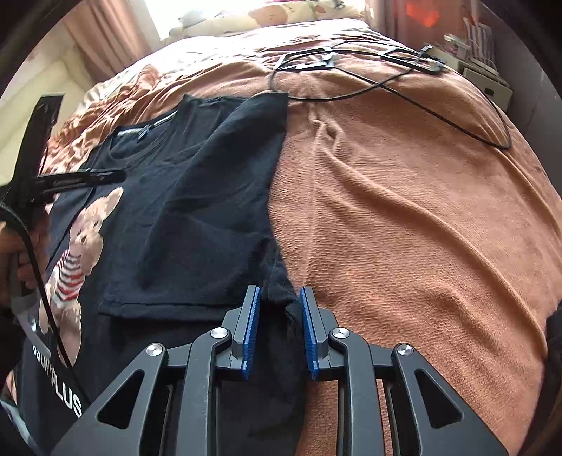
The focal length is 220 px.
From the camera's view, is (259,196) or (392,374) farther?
(259,196)

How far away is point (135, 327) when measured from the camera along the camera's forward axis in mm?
134

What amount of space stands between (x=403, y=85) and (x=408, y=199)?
5.91 inches

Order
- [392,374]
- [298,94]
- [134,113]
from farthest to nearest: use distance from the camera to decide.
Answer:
[134,113] → [298,94] → [392,374]

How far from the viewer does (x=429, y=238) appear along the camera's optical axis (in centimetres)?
12.7

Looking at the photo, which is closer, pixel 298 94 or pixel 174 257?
pixel 174 257

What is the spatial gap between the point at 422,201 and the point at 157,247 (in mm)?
195

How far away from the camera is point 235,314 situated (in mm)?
90

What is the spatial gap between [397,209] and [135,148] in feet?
1.05

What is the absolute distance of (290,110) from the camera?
20.1 centimetres

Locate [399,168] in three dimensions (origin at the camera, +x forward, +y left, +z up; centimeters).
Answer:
(15.5, -9.9, 5.7)

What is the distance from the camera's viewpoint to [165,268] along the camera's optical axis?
5.77 inches

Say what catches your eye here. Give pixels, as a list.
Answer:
- low bedside cabinet (488,84)

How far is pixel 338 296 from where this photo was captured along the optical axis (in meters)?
0.12

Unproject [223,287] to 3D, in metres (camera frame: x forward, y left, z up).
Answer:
(0.130, 0.031, -0.028)

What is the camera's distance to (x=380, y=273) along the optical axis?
124 mm

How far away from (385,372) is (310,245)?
0.08 metres

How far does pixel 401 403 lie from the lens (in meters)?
0.05
